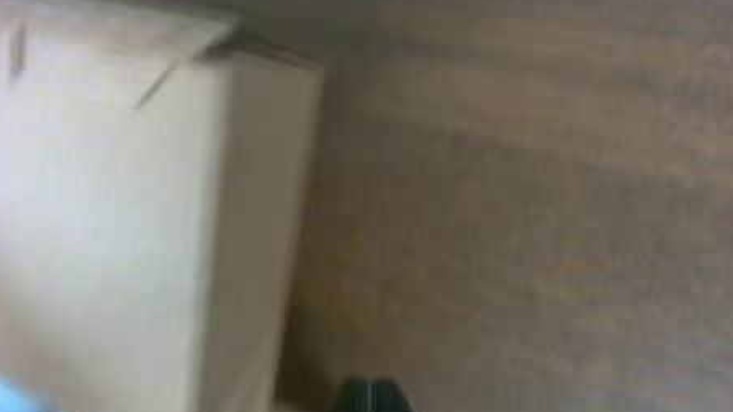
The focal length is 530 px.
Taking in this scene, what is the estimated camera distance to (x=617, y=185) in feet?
0.756

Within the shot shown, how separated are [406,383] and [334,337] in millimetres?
42

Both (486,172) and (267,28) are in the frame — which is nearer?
(486,172)

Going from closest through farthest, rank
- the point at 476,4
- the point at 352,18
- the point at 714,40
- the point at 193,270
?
1. the point at 193,270
2. the point at 714,40
3. the point at 476,4
4. the point at 352,18

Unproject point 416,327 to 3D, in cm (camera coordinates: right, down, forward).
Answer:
(2.4, 5.8, 25.1)

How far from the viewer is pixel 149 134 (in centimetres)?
15.5

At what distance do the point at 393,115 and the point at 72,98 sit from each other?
149 mm

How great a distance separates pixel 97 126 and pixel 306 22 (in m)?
0.161

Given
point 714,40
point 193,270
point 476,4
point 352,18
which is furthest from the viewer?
point 352,18

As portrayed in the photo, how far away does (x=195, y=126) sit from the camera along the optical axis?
0.148 m

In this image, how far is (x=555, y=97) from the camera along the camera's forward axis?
0.803 feet

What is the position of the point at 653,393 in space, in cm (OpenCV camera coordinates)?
(11.8, 7.7, 21.5)

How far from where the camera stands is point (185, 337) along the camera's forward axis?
0.160m

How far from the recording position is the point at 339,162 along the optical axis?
0.906ft

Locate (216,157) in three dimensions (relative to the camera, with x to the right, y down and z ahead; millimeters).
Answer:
(-42, -13, 149)

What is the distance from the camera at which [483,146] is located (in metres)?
0.253

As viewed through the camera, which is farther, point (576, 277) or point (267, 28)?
point (267, 28)

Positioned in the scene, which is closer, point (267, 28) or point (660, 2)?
point (660, 2)

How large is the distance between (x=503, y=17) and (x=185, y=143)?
0.577 feet

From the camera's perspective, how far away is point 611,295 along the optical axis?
225 millimetres

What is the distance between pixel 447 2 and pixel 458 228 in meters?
0.115

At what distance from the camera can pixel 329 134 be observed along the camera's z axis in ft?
0.919

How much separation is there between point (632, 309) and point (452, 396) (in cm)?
8.7
